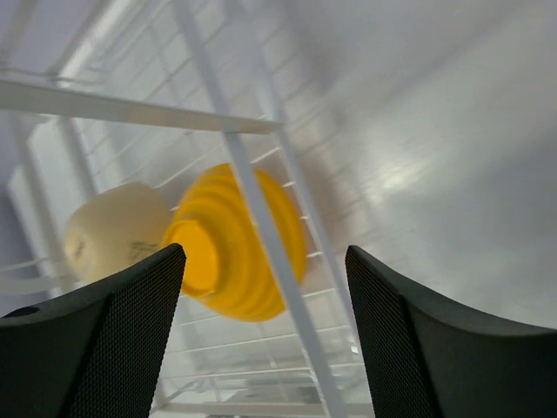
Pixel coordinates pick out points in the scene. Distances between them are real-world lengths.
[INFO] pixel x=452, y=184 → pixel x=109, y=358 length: 21.8 cm.
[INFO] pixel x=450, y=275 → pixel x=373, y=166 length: 9.3 cm.
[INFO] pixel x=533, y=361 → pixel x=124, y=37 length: 46.3 cm.
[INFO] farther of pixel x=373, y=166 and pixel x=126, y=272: Pixel x=373, y=166.
